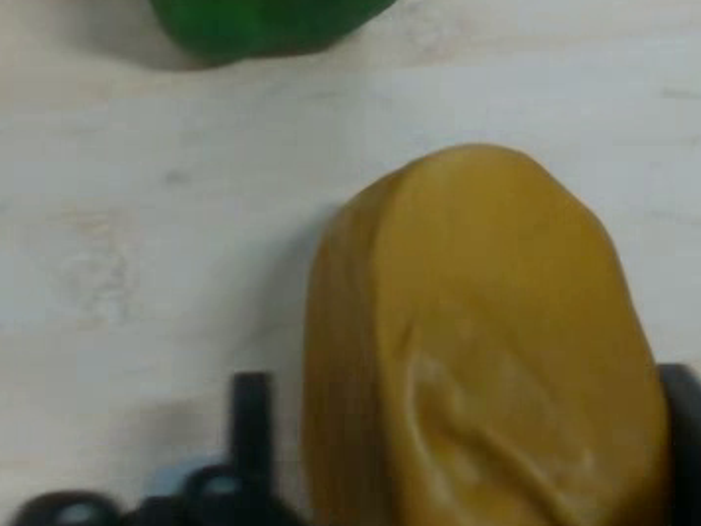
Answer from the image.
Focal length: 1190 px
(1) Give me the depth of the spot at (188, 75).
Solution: 0.222 meters
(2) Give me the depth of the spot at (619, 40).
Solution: 0.239 meters
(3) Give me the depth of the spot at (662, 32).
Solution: 0.242 meters
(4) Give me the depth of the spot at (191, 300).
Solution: 0.209 meters
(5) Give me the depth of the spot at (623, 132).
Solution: 0.233 meters
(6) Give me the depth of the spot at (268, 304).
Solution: 0.211 meters
